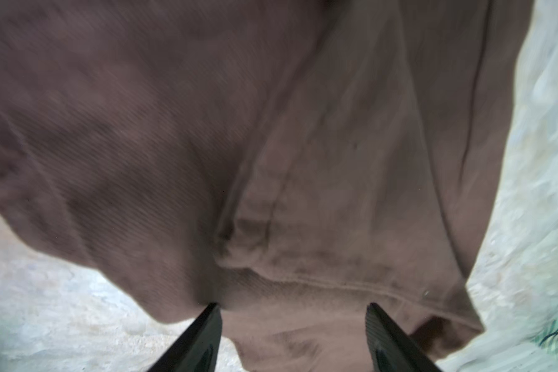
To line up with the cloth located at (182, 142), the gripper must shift left.
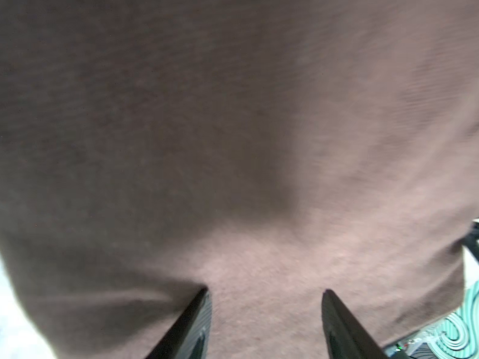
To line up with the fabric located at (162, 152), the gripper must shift left.
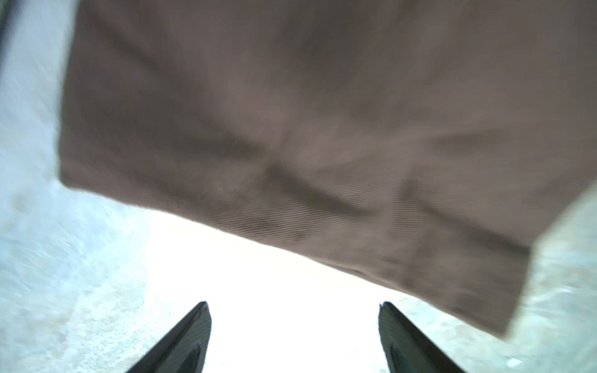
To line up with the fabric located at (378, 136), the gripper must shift right.
